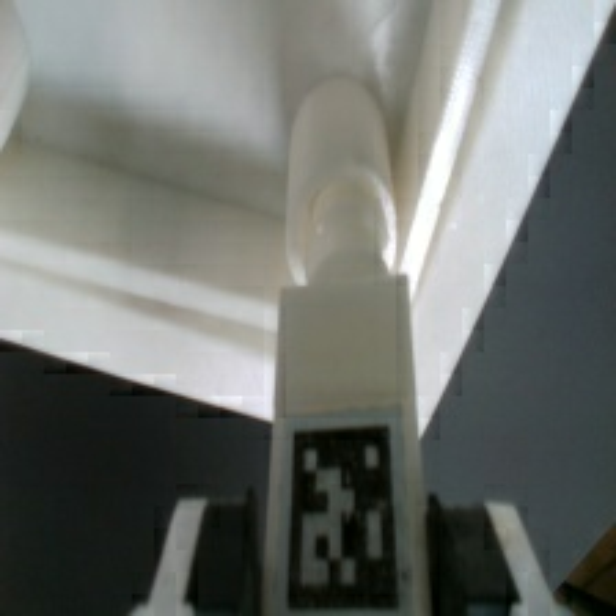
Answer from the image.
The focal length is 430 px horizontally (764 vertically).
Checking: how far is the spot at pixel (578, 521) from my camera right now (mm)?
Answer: 246
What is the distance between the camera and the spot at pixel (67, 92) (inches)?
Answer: 5
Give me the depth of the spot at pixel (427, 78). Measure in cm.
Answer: 13
